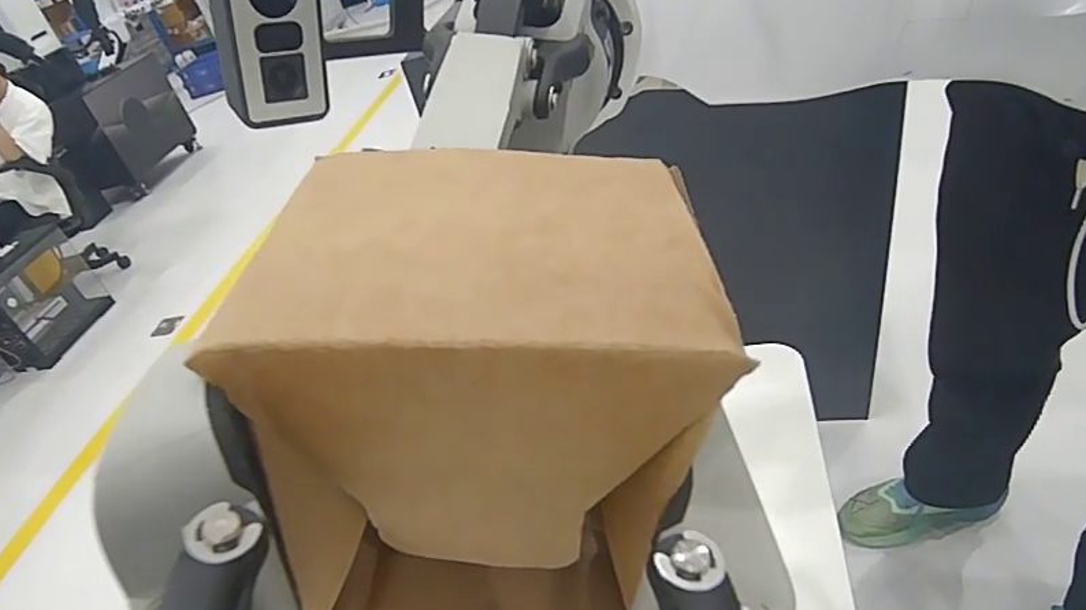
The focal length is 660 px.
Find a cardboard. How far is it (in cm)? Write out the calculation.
Position in the image: (482, 365)
Edges: (237, 406), (710, 416)
Apparent size = √((710 - 237)² + (416 - 406)²) = 473 px
True size ≈ 7.3 cm
Depth = focal length × true size / apparent size = 660 × 7.3 / 473 = 10.2 cm
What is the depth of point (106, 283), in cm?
314.7
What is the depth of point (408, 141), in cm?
325.9
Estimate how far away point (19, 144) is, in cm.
266.5
